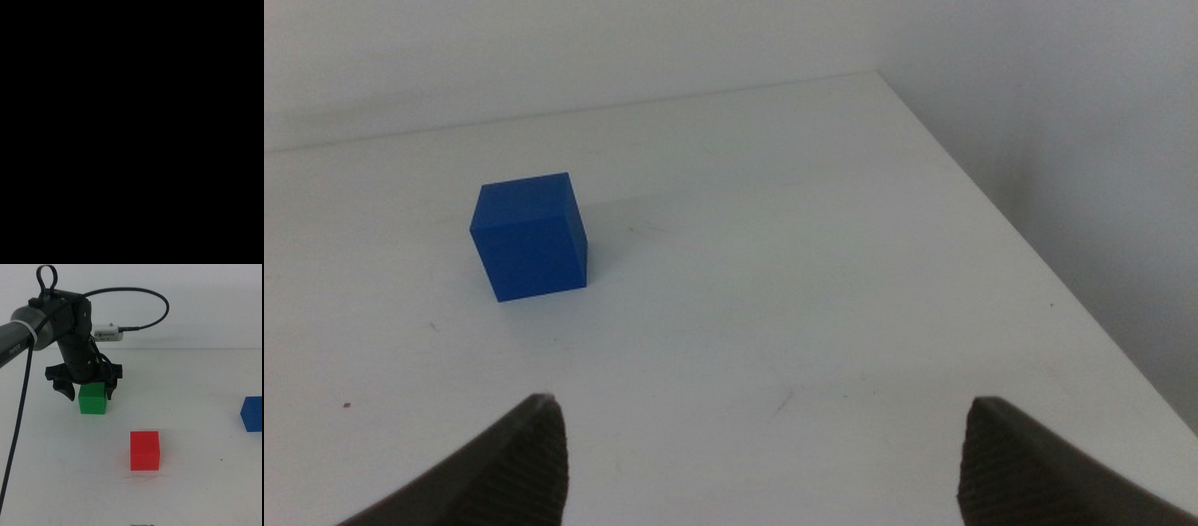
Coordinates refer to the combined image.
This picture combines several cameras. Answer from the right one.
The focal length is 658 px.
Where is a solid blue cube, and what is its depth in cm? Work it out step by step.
Position in the image: (528, 238)
Edge pixels: (518, 179), (537, 294)
Apparent span = √((537 - 518)² + (294 - 179)²) = 117 px
True span ≈ 6.9 cm
Depth = focal length · true span / apparent span = 658 · 6.9 / 117 = 38.8 cm
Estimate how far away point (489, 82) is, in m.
0.597
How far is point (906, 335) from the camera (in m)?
0.332
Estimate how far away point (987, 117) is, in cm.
66.8
